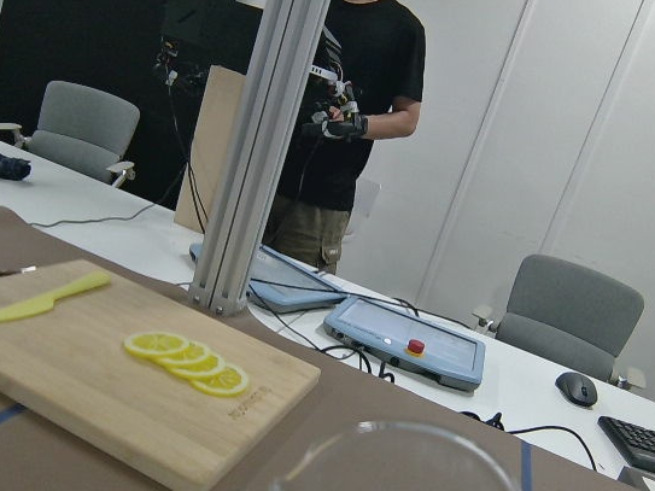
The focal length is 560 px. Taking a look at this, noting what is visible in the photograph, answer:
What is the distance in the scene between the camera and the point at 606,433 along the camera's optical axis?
3.143 feet

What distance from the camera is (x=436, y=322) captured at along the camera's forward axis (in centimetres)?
124.8

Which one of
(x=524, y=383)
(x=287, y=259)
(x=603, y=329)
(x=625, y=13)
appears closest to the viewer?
(x=524, y=383)

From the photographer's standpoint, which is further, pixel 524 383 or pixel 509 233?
pixel 509 233

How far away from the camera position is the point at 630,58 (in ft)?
7.184

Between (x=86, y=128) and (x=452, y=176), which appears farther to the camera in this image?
(x=86, y=128)

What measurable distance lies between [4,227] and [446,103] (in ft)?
6.600

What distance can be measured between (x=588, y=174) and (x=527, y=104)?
385 millimetres

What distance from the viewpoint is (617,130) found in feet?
7.362

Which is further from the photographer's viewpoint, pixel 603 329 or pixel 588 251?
pixel 588 251

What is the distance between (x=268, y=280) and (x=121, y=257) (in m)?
0.281

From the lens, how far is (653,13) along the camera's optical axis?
2146 mm

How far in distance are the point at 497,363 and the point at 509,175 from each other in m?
1.435

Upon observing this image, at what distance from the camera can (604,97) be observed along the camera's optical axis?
7.337 ft

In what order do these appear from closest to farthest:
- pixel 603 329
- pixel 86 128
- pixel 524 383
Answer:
pixel 524 383
pixel 603 329
pixel 86 128

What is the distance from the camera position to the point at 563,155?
231.8 cm

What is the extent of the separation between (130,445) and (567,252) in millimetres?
2302

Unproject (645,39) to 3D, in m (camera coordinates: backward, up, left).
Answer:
(-2.165, 0.810, -1.250)

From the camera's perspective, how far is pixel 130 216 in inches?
53.24

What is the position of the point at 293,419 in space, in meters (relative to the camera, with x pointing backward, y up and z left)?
(-0.519, -0.162, 0.031)

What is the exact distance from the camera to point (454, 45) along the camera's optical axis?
2383 mm

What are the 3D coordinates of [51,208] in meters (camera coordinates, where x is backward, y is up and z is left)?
(-1.229, 0.081, 0.598)

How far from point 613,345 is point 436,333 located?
3.841 ft
